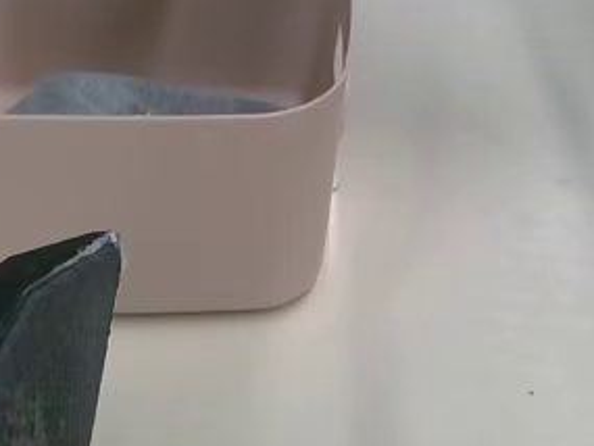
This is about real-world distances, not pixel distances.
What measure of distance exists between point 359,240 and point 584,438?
0.387 ft

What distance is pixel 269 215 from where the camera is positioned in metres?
0.262

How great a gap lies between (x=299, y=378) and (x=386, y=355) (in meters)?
0.033

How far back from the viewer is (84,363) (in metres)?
0.088

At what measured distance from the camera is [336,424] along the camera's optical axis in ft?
0.902

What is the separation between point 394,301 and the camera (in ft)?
1.030

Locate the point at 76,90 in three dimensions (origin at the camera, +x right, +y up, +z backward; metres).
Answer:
(-0.097, 0.058, -0.364)

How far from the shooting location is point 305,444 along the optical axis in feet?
0.883

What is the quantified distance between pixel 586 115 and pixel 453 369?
0.184 m

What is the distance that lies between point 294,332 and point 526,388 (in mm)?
84

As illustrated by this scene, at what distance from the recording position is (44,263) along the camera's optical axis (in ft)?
0.279

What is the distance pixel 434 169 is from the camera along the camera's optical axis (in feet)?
1.228

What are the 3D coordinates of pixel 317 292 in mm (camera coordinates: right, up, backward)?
(8, -26, -316)

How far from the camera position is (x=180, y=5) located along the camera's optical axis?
14.65 inches

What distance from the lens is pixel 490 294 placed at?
31.4 cm

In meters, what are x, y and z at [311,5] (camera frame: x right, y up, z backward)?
(0.007, 0.095, -0.355)

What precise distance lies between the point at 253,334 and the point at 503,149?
16.1cm
